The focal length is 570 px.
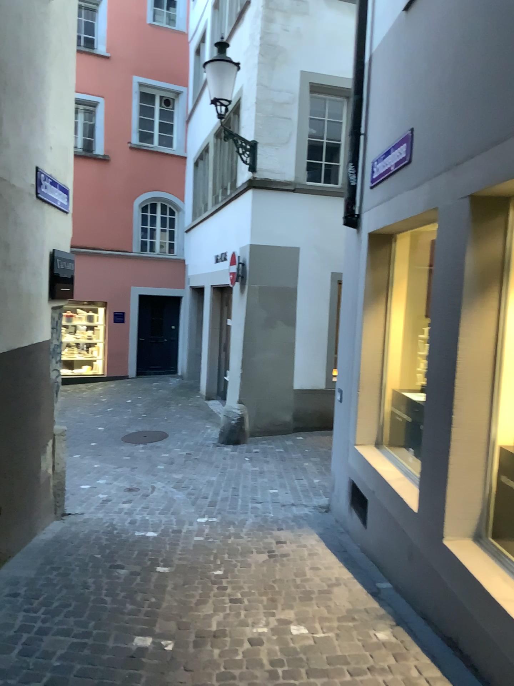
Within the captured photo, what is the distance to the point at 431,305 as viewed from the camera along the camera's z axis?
10.2 feet

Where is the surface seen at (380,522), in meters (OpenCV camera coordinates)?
(0.83, 1.25, 3.80)

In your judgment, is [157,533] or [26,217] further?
[157,533]

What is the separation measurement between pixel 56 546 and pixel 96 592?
3.05 ft

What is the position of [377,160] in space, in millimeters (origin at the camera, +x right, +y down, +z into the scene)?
(877, -1260, 4109)

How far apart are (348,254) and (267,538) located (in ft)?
7.92

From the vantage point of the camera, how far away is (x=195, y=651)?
2701 mm

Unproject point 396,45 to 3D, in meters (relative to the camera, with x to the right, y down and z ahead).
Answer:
(0.96, -1.99, 3.91)

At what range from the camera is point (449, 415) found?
294 cm

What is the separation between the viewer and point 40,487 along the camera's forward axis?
14.7 ft

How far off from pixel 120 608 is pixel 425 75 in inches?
137

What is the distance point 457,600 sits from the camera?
262 centimetres

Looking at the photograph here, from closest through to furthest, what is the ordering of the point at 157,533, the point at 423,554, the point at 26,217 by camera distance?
1. the point at 423,554
2. the point at 26,217
3. the point at 157,533

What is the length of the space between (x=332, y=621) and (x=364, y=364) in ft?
7.25

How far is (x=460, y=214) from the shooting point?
2828mm

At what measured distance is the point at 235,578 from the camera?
3.64m

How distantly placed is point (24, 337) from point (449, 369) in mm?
2872

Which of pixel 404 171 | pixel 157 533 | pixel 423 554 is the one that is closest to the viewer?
pixel 423 554

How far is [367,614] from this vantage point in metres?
3.08

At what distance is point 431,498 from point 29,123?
3.42m

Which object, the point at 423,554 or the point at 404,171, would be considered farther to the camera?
the point at 404,171

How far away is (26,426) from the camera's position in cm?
409
